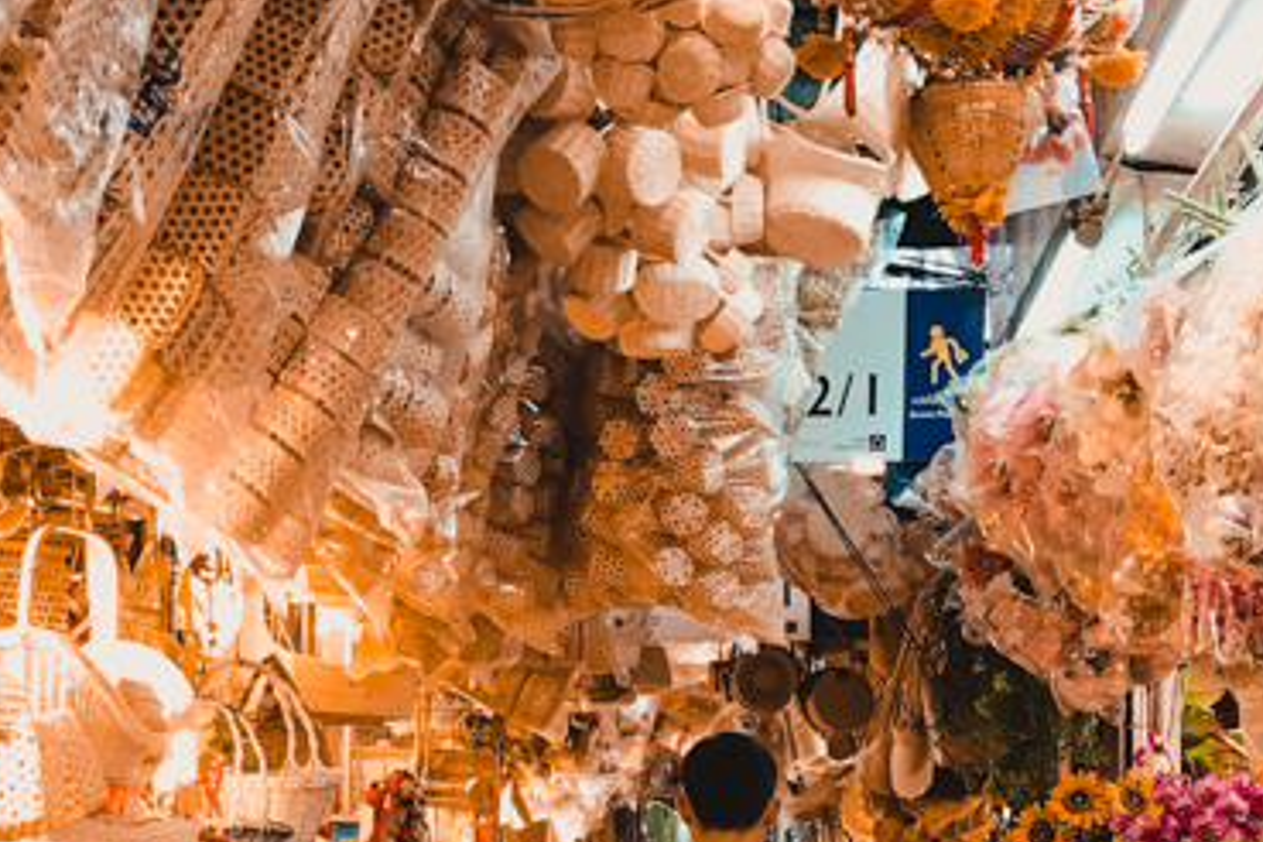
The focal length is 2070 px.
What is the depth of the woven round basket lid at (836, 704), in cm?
653.9
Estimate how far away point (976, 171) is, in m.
3.348
